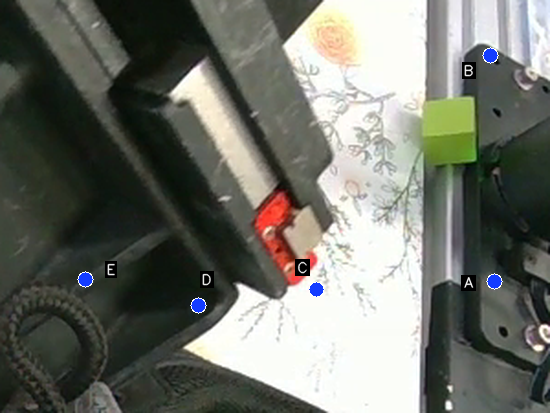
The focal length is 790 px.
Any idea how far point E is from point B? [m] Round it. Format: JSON {"result_m": 0.43}
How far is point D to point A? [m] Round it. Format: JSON {"result_m": 0.31}
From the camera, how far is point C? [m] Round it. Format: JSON {"result_m": 0.38}
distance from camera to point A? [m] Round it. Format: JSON {"result_m": 0.43}
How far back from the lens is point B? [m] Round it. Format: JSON {"result_m": 0.53}
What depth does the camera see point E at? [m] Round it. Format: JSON {"result_m": 0.14}
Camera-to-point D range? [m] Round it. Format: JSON {"result_m": 0.15}
